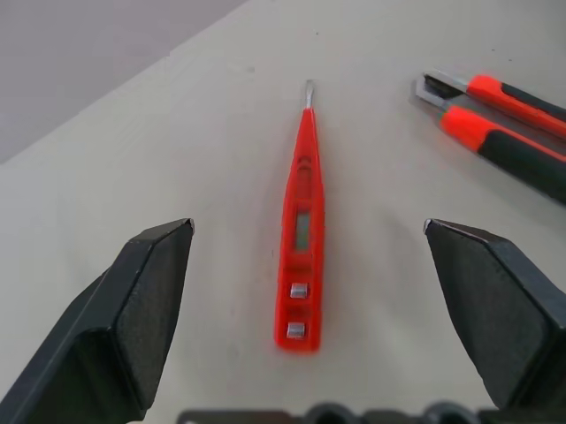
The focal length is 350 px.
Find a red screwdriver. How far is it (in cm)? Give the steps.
Pixel: (300, 265)
Opposite edges: (281, 217), (323, 219)
Apparent span = √((323 - 281)² + (219 - 217)²) = 42 px
Real span ≈ 1.7 cm
Depth = focal length × real span / apparent span = 350 × 1.7 / 42 = 14.2 cm
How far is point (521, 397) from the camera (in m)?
0.065
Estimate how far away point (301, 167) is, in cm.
14.9
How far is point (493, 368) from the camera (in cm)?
7.2
